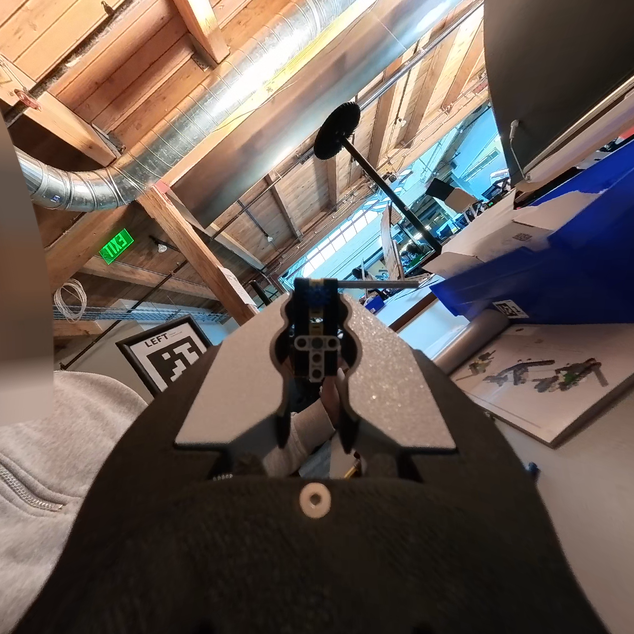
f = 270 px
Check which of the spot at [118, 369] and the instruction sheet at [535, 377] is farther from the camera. The spot at [118, 369]
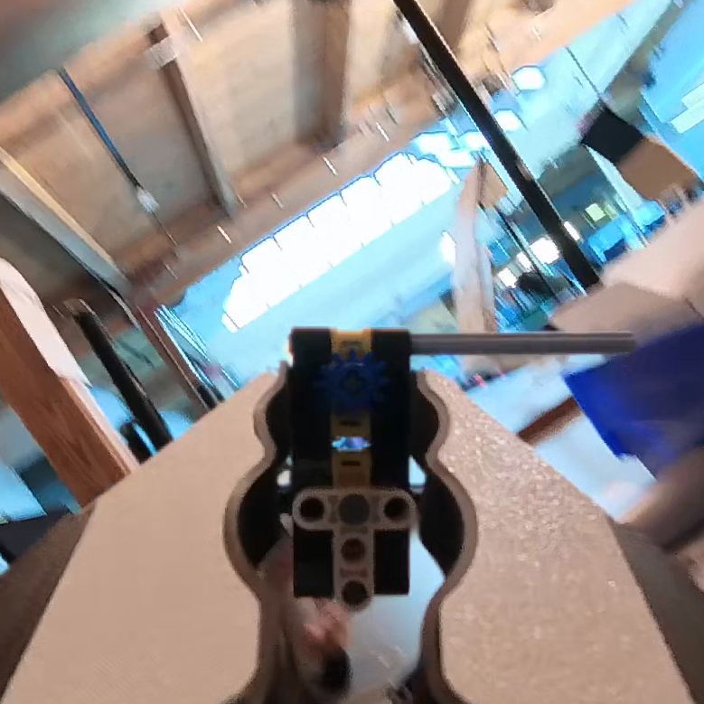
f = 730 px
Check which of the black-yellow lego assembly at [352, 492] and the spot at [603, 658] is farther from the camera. The black-yellow lego assembly at [352, 492]
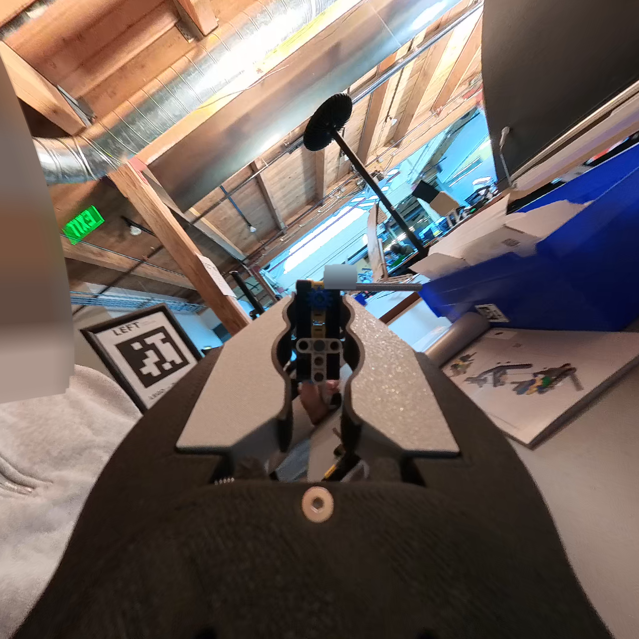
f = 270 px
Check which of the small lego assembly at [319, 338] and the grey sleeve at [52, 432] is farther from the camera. The grey sleeve
